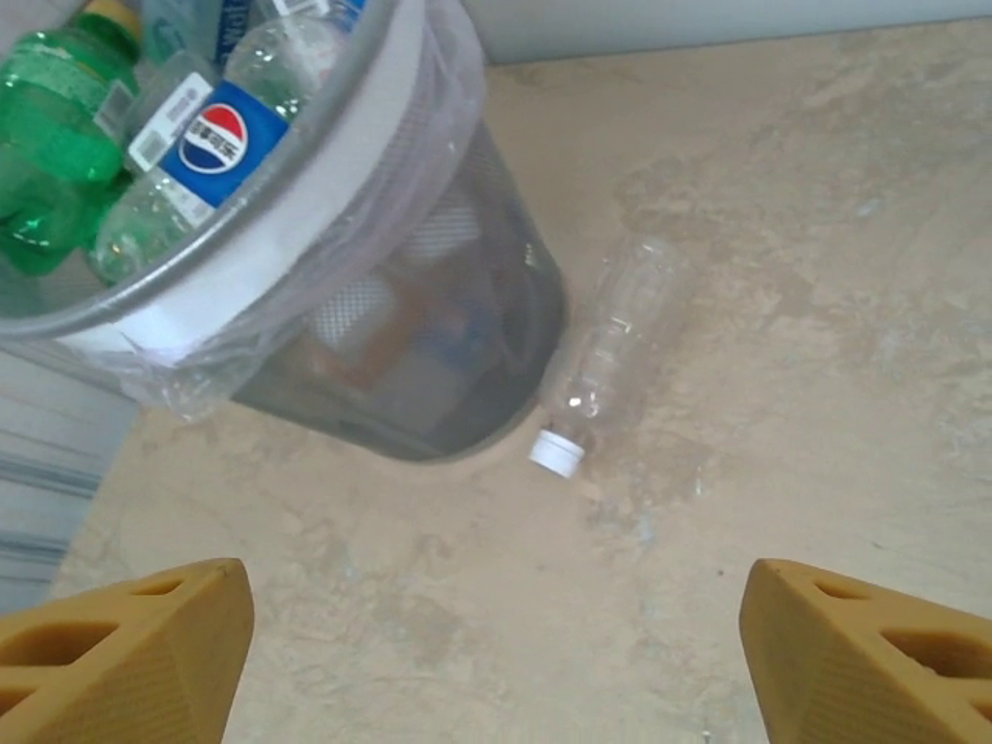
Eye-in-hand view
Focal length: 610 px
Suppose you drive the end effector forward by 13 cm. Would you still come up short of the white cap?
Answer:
yes
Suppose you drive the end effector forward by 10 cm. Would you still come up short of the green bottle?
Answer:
yes
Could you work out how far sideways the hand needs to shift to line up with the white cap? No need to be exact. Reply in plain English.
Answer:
The left-right offset of the white cap with respect to the end effector is 3 cm to the right.
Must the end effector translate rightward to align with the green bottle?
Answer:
no
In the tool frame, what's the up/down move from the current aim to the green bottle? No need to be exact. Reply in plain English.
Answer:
Relative to where the jaws point in the wrist view, the green bottle is 7 cm up.
